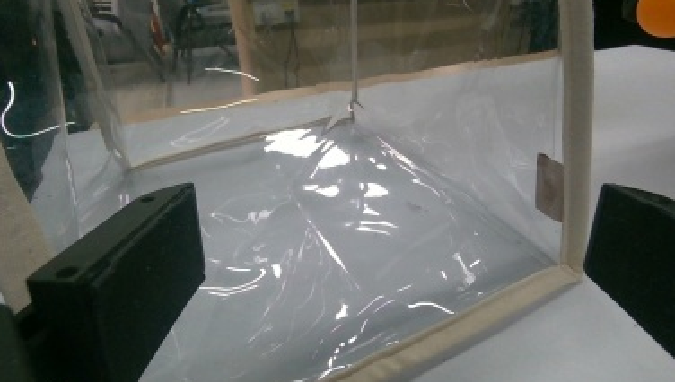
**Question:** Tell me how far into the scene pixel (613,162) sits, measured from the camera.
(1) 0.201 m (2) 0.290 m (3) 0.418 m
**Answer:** 2

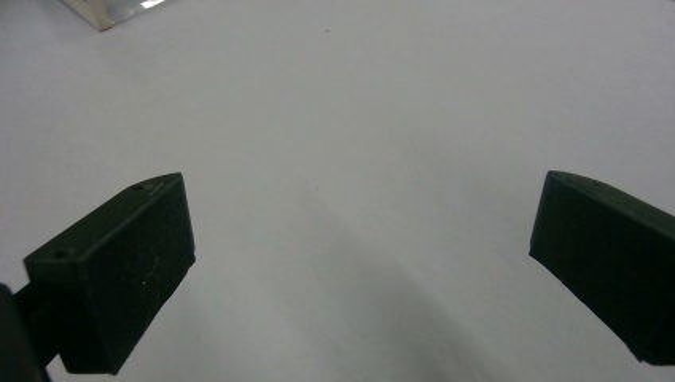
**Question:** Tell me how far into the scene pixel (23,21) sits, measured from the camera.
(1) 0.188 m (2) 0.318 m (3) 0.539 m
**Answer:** 2

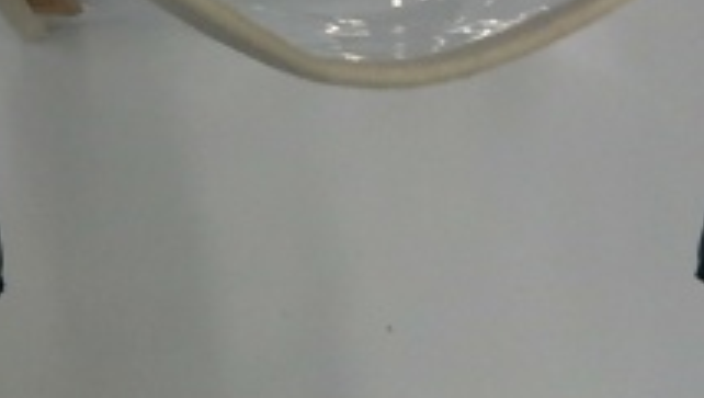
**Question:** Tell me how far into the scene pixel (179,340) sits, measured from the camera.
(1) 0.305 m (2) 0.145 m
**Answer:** 1

